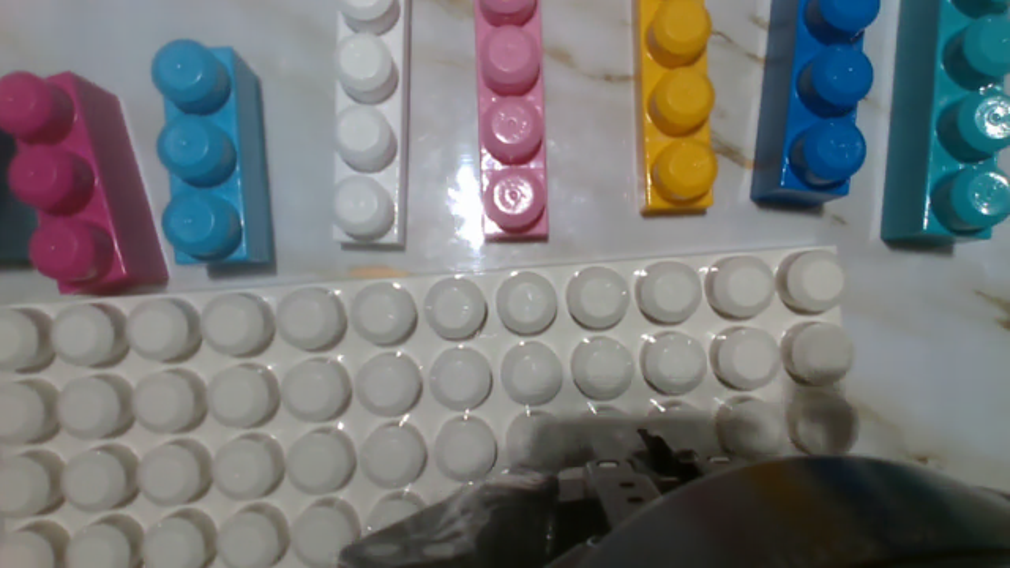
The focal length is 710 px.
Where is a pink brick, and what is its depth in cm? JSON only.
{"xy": [74, 172], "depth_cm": 29.7}
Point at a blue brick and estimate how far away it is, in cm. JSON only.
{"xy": [818, 70], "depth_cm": 30.0}
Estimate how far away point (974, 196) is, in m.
0.298
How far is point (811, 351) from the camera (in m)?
0.312
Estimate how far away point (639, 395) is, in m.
0.324
